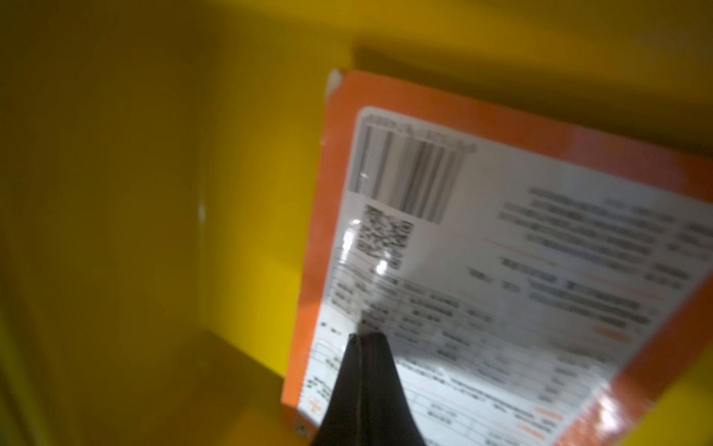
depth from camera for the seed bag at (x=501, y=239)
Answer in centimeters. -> Roughly 6.8 centimeters from the viewpoint.
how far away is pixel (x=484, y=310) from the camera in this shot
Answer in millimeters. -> 75 millimeters.
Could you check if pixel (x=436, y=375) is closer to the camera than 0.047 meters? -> no
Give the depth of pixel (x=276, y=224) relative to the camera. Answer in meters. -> 0.101 meters, roughly.
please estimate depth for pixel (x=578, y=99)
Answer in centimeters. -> The depth is 6.4 centimeters.
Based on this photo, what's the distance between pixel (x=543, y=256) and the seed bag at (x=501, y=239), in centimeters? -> I get 1.1 centimeters.
